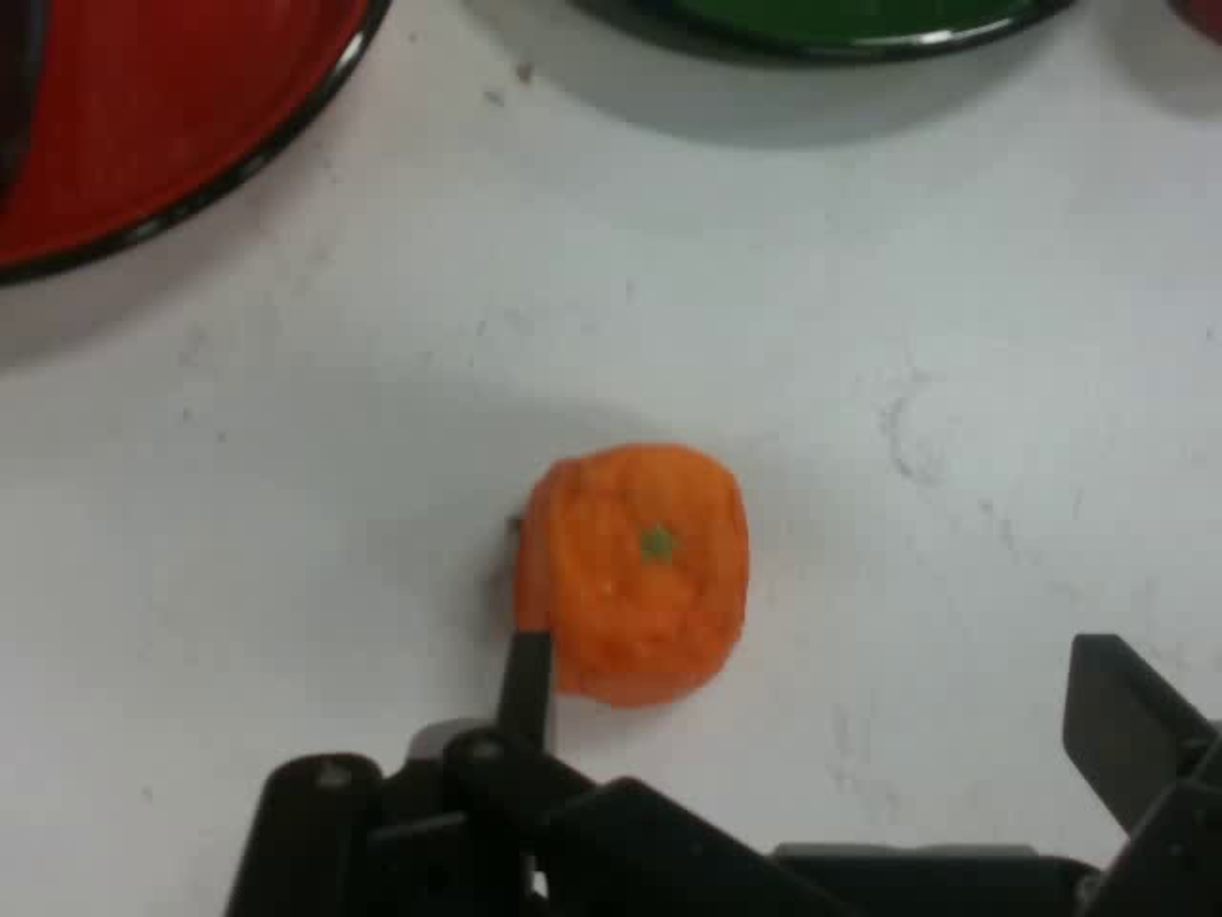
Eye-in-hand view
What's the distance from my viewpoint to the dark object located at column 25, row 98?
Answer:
Close to 0.316 m.
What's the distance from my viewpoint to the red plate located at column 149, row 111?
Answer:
Somewhere near 0.320 m.
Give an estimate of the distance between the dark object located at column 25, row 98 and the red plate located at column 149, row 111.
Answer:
They're about 0.032 m apart.
